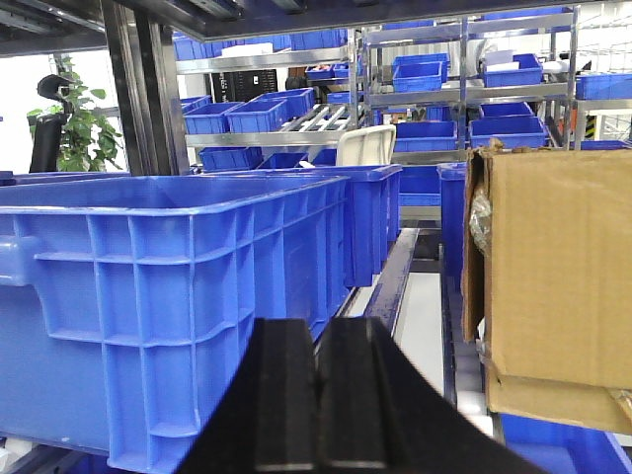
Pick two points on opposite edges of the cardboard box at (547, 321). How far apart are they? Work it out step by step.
Actual size ≈ 18.6 cm
Opposite edges: (547, 151), (547, 419)
Size in pixels = 419 - 151 = 268 px
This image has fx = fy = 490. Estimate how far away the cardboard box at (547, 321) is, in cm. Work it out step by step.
Distance from the camera = focal length × actual size / size in pixels = 490 × 18.6 / 268 = 34.0 cm
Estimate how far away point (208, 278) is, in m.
0.285
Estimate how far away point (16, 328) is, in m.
0.318
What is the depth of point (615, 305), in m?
0.312
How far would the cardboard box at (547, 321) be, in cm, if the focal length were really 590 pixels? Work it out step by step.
Distance from the camera = focal length × actual size / size in pixels = 590 × 18.6 / 268 = 40.9 cm
